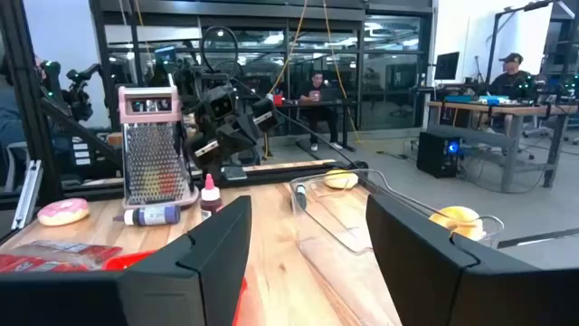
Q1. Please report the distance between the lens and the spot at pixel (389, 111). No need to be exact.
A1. 5.23 m

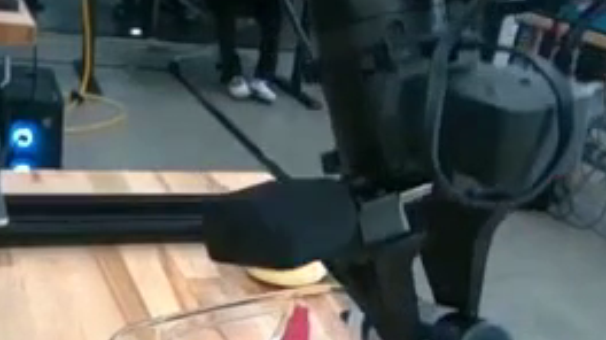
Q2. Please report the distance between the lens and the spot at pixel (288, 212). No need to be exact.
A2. 0.29 m

